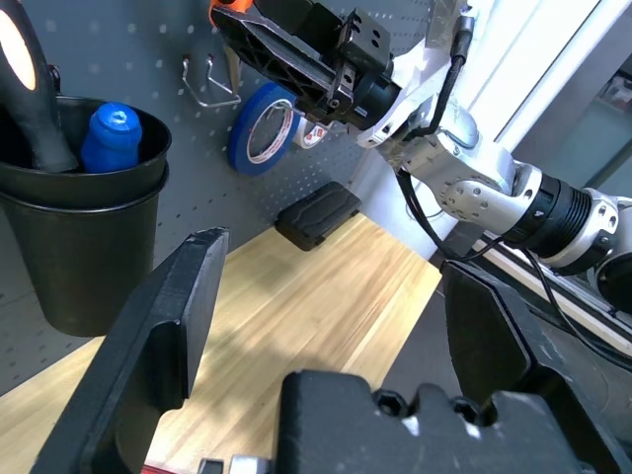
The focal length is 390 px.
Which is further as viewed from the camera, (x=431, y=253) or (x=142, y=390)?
(x=431, y=253)

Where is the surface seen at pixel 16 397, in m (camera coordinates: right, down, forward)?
(-0.264, 0.141, 0.346)

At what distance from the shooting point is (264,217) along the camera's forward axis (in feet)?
2.000

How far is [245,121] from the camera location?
385mm

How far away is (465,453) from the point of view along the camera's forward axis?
54mm

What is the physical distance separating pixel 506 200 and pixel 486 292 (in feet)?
0.918

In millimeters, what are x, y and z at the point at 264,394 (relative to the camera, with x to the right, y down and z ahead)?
(-57, 179, 448)

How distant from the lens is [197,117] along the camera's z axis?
0.346 meters

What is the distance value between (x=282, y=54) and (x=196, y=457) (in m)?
0.370

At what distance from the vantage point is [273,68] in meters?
0.262

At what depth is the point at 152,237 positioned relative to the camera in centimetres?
21.5

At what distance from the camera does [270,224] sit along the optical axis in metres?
0.655

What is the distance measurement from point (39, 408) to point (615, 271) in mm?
525

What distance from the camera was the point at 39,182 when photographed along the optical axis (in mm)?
150

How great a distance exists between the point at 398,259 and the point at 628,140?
1610mm

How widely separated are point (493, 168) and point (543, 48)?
0.639 meters

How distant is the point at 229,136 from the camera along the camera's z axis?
400 mm

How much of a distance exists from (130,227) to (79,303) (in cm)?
5.0

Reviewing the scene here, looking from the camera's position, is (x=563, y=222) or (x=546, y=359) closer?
(x=546, y=359)

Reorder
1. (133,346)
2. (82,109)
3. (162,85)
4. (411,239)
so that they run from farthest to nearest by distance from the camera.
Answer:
1. (411,239)
2. (162,85)
3. (82,109)
4. (133,346)

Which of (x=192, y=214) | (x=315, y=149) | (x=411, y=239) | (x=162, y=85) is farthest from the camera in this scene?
(x=411, y=239)

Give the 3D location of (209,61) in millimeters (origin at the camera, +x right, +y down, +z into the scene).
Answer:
(-86, -147, 322)

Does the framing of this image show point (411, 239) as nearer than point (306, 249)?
No
